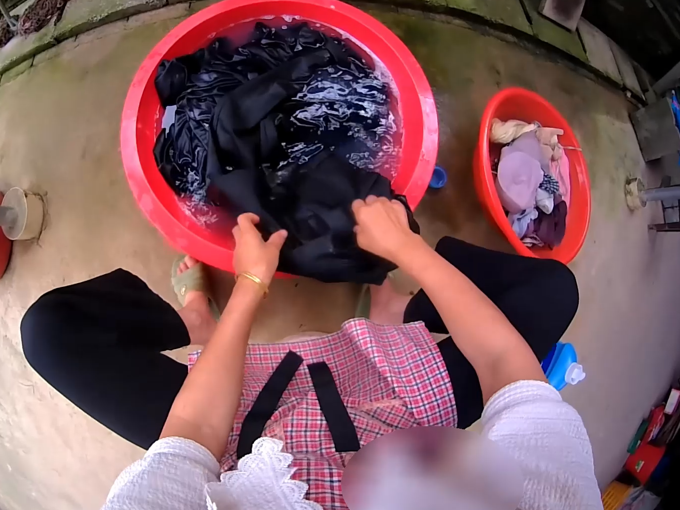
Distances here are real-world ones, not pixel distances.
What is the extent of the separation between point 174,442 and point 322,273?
34.3 cm

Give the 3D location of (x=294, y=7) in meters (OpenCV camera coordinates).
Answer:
(-0.098, -0.671, 0.637)

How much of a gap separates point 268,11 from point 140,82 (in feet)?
1.299

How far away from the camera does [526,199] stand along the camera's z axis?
0.742 meters

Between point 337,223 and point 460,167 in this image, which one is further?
point 460,167

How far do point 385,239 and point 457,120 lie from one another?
64.3 cm

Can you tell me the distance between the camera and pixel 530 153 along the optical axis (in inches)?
30.09

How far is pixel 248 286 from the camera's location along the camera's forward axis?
0.422 metres

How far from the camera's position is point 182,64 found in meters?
0.544

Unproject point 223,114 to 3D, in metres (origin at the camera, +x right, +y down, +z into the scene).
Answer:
(-0.239, -0.297, 0.570)

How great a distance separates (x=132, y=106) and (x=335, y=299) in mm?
678

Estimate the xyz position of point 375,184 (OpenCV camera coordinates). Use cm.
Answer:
(7.1, -13.6, 58.6)

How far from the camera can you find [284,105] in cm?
63.5

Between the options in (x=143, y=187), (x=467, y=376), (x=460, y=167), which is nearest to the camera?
(x=467, y=376)

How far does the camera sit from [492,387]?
29.5 cm

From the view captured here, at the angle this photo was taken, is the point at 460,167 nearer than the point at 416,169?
No

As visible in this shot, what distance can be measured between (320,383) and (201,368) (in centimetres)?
17.0

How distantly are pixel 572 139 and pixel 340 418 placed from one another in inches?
44.08

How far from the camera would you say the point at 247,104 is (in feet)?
1.931

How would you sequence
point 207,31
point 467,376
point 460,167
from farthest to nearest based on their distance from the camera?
point 460,167 → point 207,31 → point 467,376

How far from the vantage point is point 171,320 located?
1.696 ft

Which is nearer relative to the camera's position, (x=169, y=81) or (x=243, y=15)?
(x=169, y=81)

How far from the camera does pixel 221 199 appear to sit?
0.547 metres
